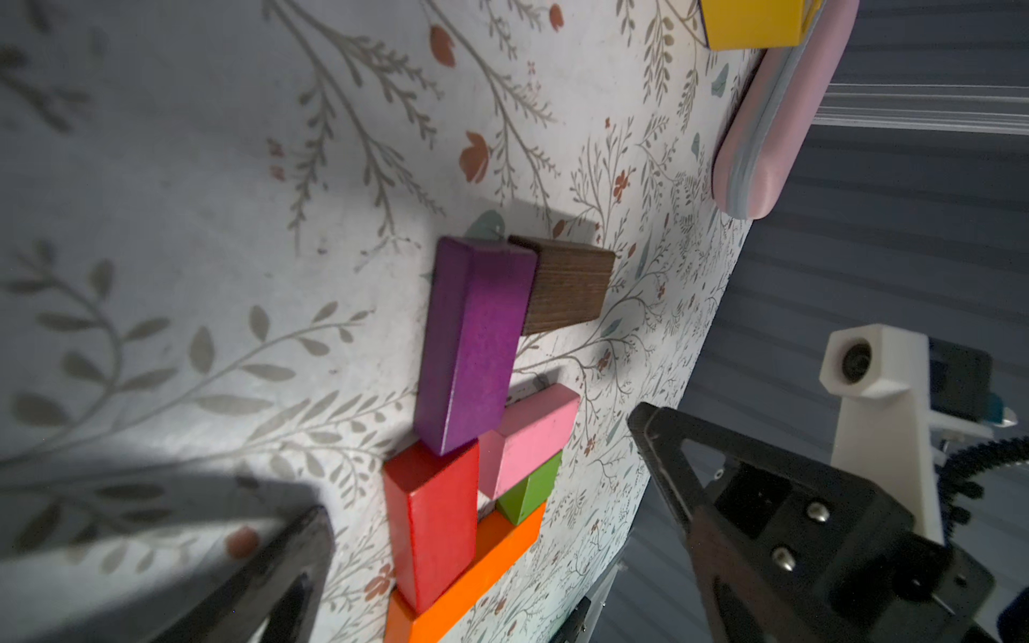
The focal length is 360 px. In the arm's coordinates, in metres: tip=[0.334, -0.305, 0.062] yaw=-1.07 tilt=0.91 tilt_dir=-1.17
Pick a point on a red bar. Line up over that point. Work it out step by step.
Red bar: at (432, 517)
Going straight down, the gripper lands at: (440, 466)
Offset right in the picture ≈ -0.007 m
Offset up in the picture ≈ -0.015 m
Picture right, in the arm's axes = (cos(yaw), sin(yaw)) = (cos(-1.07), sin(-1.07)) = (0.480, -0.877)
Picture up, in the arm's axes = (-sin(yaw), cos(yaw)) = (0.877, 0.480)
Move = offset right × picture right + offset up × picture up = -0.007 × (0.480, -0.877) + (-0.015) × (0.877, 0.480) = (-0.017, -0.001) m
New position = tip + move = (0.334, -0.305) + (-0.017, -0.001) = (0.317, -0.306) m
Distance to move = √((-0.017)² + (-0.001)²) = 0.017 m
Lined up already (within 0.02 m)? 0.017 < 0.02, so yes
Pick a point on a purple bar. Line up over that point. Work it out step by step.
Purple bar: at (473, 339)
Going straight down, the gripper lands at: (440, 466)
Offset right in the picture ≈ 0.013 m
Offset up in the picture ≈ 0.037 m
Picture right, in the arm's axes = (cos(yaw), sin(yaw)) = (cos(-1.07), sin(-1.07)) = (0.480, -0.877)
Picture up, in the arm's axes = (-sin(yaw), cos(yaw)) = (0.877, 0.480)
Move = offset right × picture right + offset up × picture up = 0.013 × (0.480, -0.877) + 0.037 × (0.877, 0.480) = (0.039, 0.006) m
New position = tip + move = (0.334, -0.305) + (0.039, 0.006) = (0.373, -0.299) m
Distance to move = √(0.039² + 0.006²) = 0.039 m
Lined up already (within 0.02 m)? 0.039 ≥ 0.02, so no
